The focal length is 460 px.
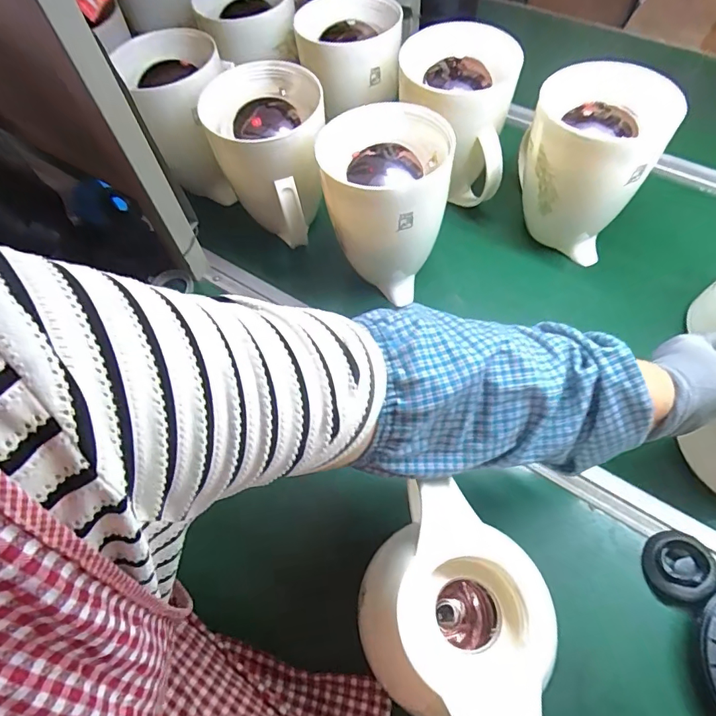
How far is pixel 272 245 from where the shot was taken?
70.9cm

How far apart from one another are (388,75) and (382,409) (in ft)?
1.722

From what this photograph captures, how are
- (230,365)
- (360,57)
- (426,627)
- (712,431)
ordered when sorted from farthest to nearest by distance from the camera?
(360,57)
(712,431)
(426,627)
(230,365)

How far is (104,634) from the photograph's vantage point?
0.675 ft

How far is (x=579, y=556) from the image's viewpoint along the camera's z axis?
45.8 centimetres

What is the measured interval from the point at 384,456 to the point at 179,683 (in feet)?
0.844

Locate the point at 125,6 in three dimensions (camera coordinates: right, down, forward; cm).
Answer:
(-34.0, -51.3, 66.7)

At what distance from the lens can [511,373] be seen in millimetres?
302

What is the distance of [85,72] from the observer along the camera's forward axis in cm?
41.9

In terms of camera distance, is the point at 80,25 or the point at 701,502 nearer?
the point at 80,25

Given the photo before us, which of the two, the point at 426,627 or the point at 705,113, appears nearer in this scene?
the point at 426,627

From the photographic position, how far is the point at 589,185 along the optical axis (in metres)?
0.515

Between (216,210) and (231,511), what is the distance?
464 mm

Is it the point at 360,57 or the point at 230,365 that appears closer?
the point at 230,365

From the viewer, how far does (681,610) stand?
1.413 ft

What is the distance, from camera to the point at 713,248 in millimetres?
664

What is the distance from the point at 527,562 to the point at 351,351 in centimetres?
19.4

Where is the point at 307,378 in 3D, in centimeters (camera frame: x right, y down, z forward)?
(-2.7, 1.1, 24.0)

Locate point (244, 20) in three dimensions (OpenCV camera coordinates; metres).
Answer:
(-0.150, -0.446, 0.605)

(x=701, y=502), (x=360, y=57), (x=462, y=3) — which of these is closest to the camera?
(x=701, y=502)

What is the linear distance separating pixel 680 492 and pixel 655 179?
452 mm

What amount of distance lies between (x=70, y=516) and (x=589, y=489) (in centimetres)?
48.7

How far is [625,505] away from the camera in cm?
48.3
